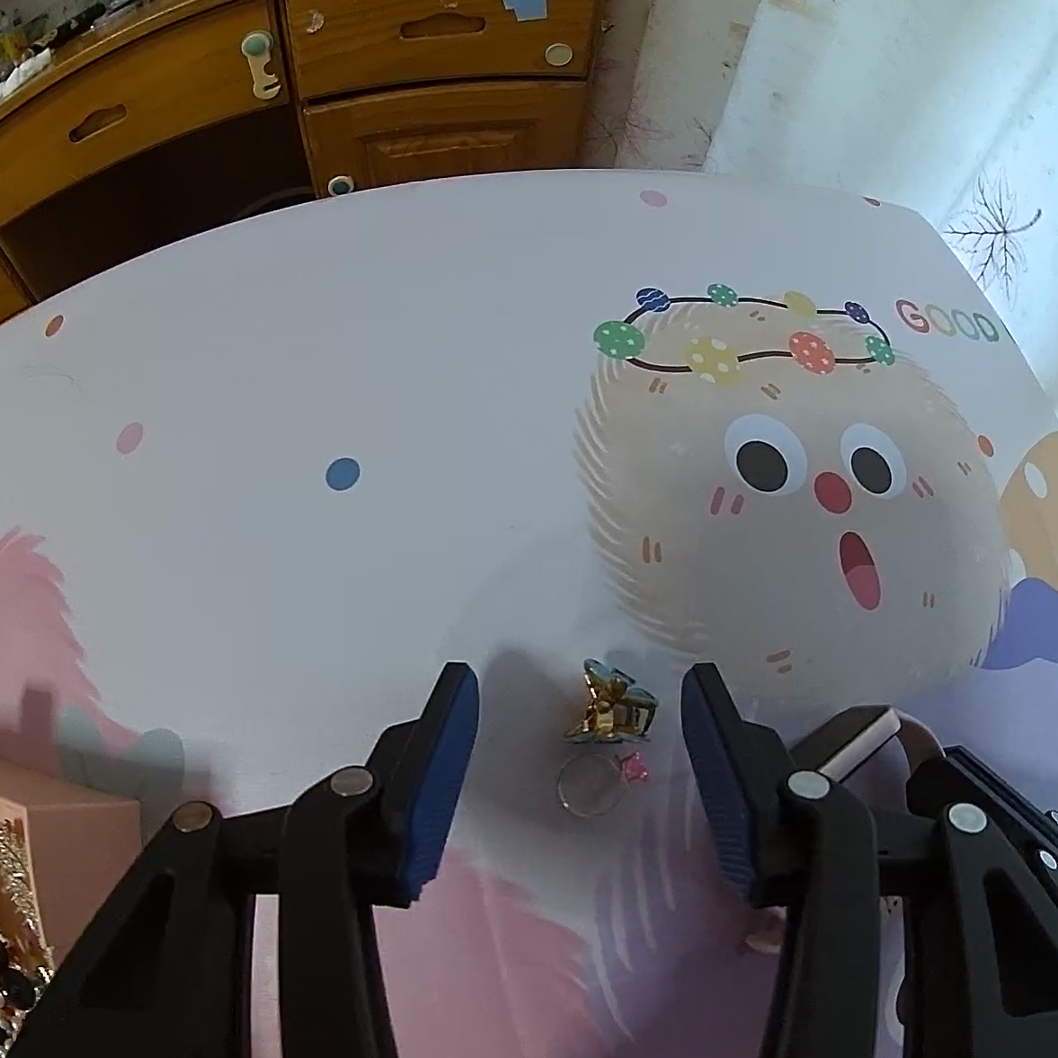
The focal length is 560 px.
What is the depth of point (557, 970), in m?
0.111
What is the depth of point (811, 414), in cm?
17.9
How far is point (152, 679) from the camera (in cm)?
12.3
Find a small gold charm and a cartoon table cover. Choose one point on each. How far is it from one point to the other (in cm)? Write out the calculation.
Small gold charm: pixel (622, 710), depth: about 12.3 cm
Cartoon table cover: pixel (203, 520), depth: about 14.1 cm
Gap in the image plane: about 13.2 cm
Depth gap = 14.1 - 12.3 = 1.8 cm
Straight-line distance = sqrt(gap in the image plane^2 + depth gap^2) = sqrt(13.2^2 + 1.8^2) = 13.3 cm
